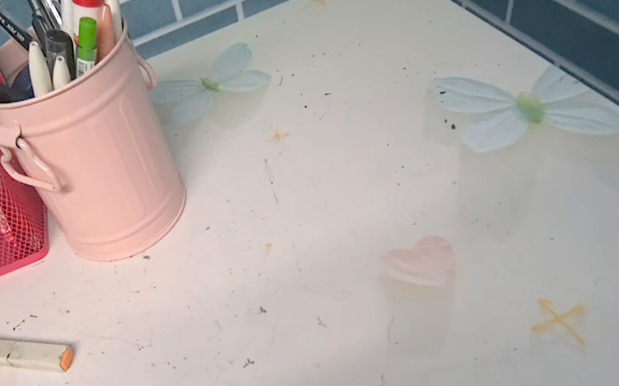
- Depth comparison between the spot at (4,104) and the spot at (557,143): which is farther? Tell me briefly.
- The spot at (557,143).
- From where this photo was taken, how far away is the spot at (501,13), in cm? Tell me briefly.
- Approximately 52.5 cm.
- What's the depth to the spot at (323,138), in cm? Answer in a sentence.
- The depth is 38.5 cm.
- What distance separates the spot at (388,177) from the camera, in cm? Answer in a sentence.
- The camera is 34.7 cm from the spot at (388,177).
